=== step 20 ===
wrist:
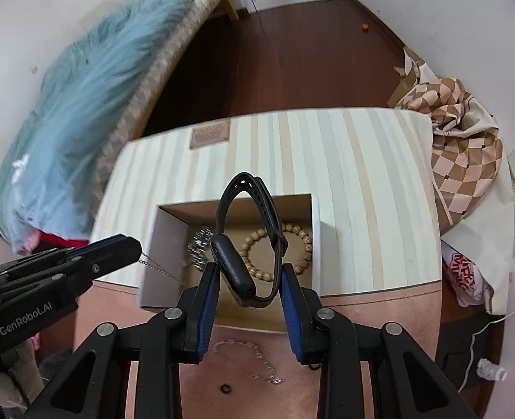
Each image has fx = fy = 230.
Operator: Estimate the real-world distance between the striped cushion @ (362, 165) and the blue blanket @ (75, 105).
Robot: ~25.2 in
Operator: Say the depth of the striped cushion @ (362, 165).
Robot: ~10.6 in
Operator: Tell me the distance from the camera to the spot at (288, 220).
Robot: ~10.0 in
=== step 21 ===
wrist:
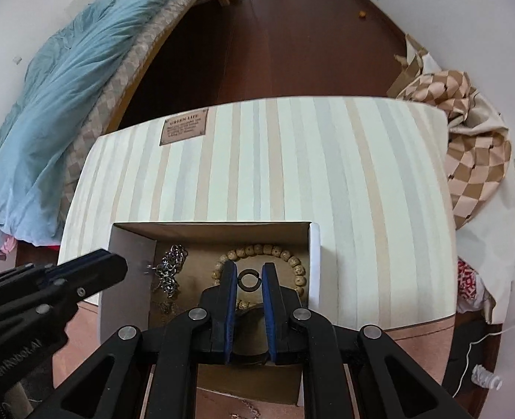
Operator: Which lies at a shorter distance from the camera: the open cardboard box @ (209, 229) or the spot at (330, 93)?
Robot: the open cardboard box @ (209, 229)
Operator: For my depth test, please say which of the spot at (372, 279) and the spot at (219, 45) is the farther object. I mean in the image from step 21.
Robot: the spot at (219, 45)
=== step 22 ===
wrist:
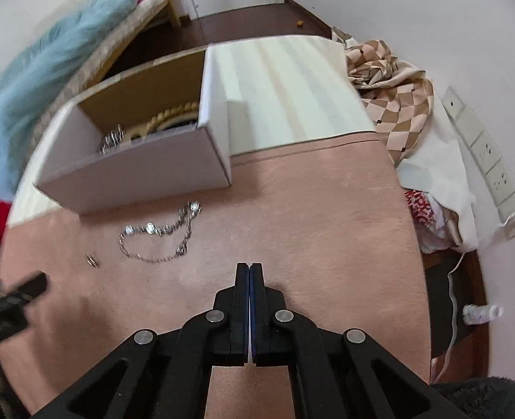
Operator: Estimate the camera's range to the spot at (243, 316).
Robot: ~3.1 in
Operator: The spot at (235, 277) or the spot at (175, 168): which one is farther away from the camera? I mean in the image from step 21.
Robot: the spot at (175, 168)
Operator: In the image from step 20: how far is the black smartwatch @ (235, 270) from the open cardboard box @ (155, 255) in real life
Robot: ~6.8 in
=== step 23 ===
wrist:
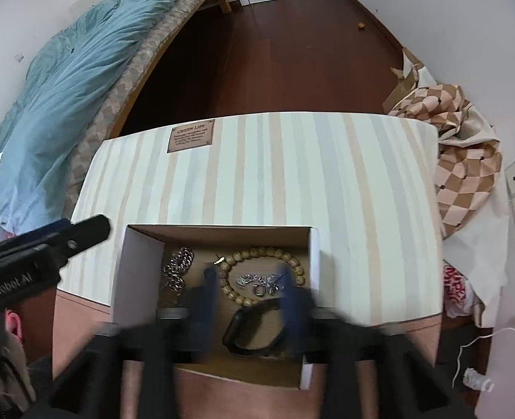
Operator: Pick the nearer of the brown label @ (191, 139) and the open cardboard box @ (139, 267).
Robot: the open cardboard box
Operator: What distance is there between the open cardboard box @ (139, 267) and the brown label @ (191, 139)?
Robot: ~7.7 in
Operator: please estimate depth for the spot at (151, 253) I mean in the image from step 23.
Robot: ~9.2 in
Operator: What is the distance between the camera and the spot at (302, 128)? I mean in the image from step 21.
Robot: ~9.6 in
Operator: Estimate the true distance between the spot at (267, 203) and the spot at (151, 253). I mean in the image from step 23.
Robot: ~5.6 in
